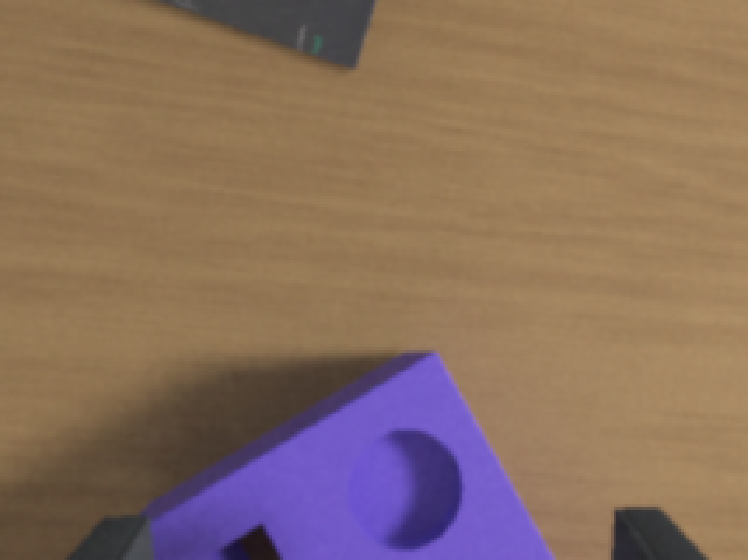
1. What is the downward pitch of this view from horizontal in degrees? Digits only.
79
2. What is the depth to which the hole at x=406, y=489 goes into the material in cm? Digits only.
0.9
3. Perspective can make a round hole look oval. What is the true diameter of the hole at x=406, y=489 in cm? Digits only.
3.3
